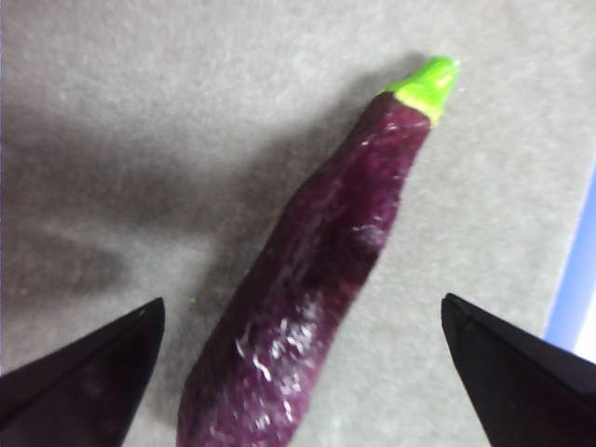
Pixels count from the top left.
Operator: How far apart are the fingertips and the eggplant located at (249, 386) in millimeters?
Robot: 28 mm
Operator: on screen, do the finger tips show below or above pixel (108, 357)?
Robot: above
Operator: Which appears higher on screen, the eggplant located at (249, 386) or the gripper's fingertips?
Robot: the gripper's fingertips
